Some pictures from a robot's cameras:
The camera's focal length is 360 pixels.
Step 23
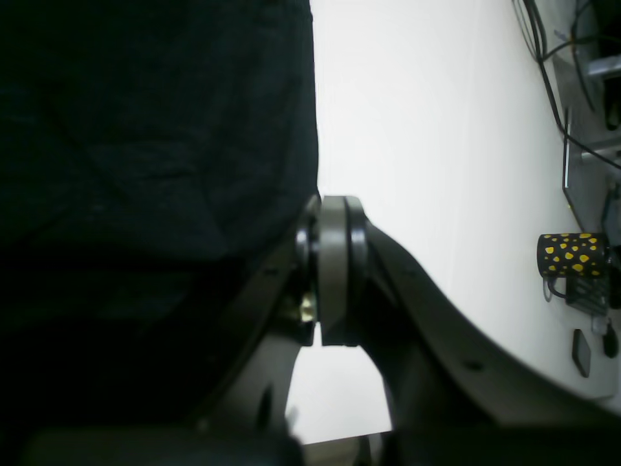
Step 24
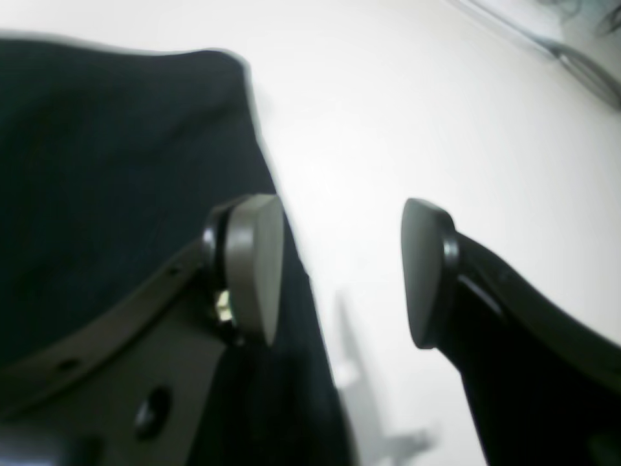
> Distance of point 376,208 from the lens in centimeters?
26.9 cm.
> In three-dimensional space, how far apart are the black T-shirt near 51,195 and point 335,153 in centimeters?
17.6 cm.
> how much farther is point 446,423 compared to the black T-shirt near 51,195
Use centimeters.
4.0 cm.
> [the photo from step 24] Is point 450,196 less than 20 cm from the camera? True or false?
False.
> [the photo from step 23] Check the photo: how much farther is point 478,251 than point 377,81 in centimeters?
13.1 cm.
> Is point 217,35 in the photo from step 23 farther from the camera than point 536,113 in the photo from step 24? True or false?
False.
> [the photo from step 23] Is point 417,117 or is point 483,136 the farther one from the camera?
Point 483,136.
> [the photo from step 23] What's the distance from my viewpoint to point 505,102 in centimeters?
52.9 cm.
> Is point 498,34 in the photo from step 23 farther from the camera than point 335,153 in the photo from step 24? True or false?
True.
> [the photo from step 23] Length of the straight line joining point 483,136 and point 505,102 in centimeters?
10.9 cm.
